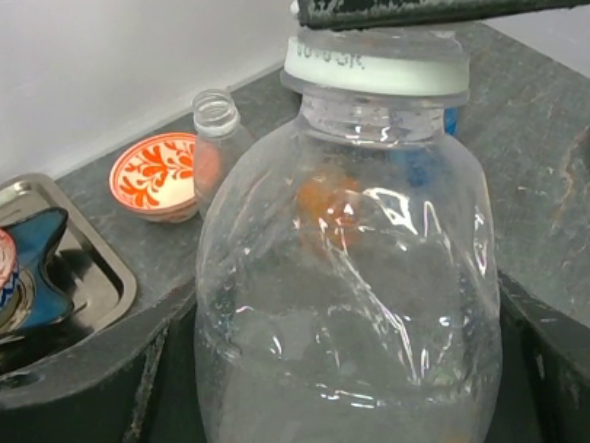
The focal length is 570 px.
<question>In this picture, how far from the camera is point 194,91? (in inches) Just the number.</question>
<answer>31</answer>
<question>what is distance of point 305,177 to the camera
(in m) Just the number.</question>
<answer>0.09</answer>
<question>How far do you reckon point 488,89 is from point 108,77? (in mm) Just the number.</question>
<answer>485</answer>
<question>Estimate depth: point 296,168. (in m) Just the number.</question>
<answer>0.09</answer>
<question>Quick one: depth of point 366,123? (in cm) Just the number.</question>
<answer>9</answer>
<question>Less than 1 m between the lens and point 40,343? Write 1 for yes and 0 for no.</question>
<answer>1</answer>
